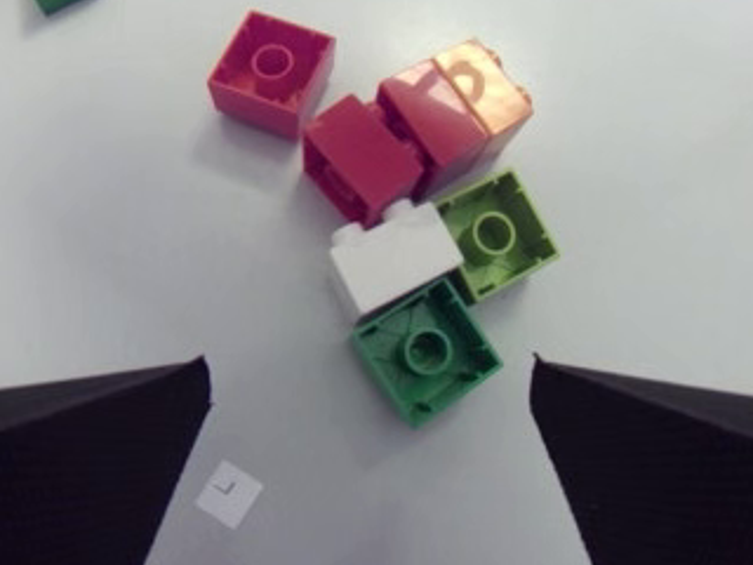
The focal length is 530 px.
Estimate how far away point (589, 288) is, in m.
0.177
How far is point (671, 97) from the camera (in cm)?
20.4
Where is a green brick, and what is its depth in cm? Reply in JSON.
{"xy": [492, 220], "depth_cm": 15.7}
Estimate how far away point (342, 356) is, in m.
0.163
